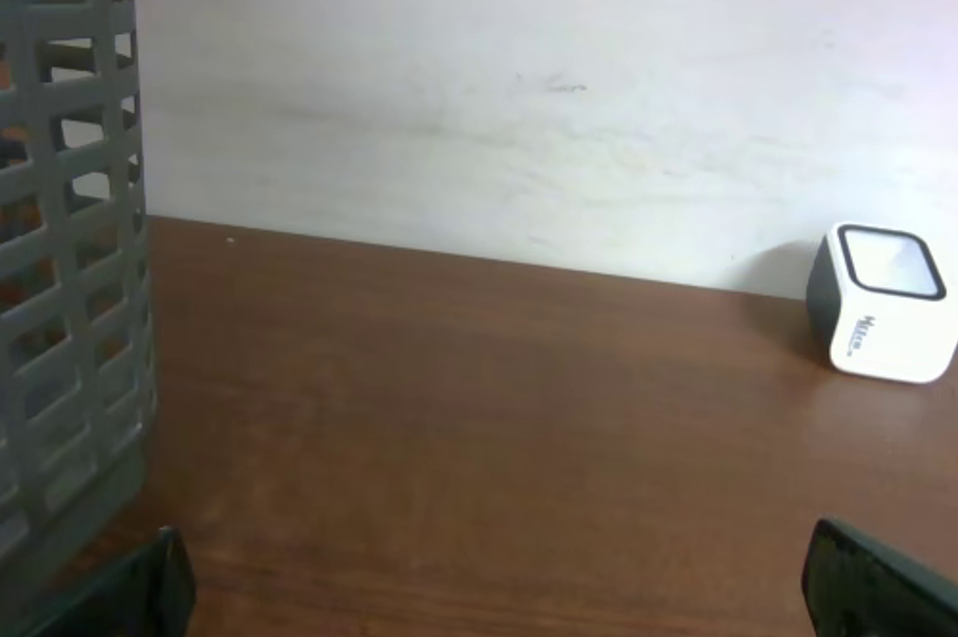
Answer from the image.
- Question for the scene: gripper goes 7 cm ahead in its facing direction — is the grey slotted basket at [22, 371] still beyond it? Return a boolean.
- true
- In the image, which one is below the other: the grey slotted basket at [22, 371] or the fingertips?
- the fingertips
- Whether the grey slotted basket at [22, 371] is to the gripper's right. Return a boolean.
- false
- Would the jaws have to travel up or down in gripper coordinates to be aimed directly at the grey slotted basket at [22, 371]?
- down
